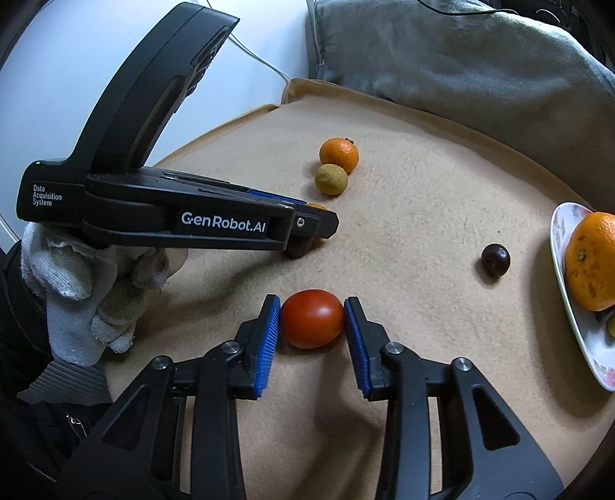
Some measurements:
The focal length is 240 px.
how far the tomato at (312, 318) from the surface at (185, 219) 7.1 cm
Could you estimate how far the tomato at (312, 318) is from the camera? 10.8 cm
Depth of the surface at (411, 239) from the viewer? 15.9 cm
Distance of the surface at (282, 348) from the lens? 12.2 cm
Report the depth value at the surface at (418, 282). 13.7 cm
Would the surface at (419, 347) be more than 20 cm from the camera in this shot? No
